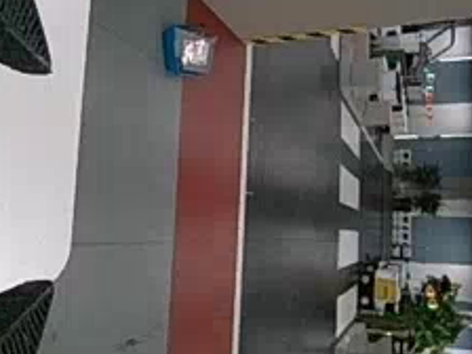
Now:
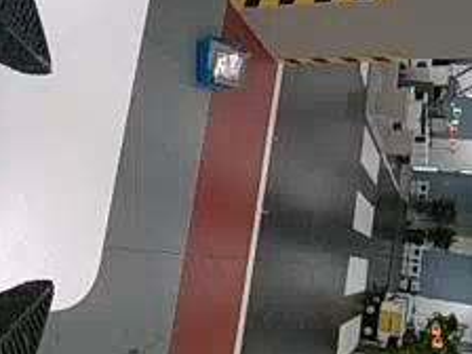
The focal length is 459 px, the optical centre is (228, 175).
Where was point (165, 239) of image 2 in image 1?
[151, 229]
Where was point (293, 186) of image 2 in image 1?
[276, 166]
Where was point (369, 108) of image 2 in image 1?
[344, 82]
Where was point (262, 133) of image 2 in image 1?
[238, 117]
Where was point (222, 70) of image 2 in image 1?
[190, 57]
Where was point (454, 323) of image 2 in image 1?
[447, 284]
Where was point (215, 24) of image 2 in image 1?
[179, 11]
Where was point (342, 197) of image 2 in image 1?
[326, 172]
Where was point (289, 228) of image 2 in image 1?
[276, 208]
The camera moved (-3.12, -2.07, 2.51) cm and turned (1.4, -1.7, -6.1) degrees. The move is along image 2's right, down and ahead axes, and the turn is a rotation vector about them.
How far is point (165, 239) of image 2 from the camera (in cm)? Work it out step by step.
In image 1: (151, 229)
Lens distortion: small
Without the rotation = (151, 229) rotated by (-1.4, 1.7, 6.1) degrees = (159, 232)
Disparity in y = 232 − 239 = -7 px, too small to triangulate
Depth ≈ 201.9 cm
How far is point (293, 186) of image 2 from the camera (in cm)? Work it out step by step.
In image 1: (276, 166)
Lens distortion: small
Without the rotation = (276, 166) rotated by (-1.4, 1.7, 6.1) degrees = (290, 183)
Disparity in x = 290 − 293 = -3 px, too small to triangulate
Depth ≈ 369.9 cm
